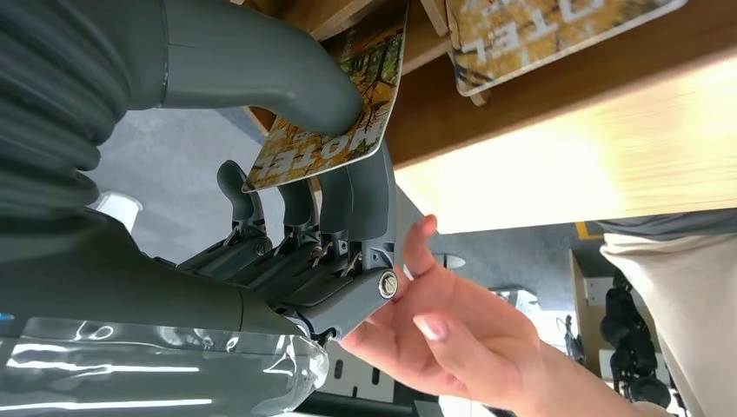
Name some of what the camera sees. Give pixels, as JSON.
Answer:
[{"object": "card", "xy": [379, 97]}]

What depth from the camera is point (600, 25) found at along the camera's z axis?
3.26 inches
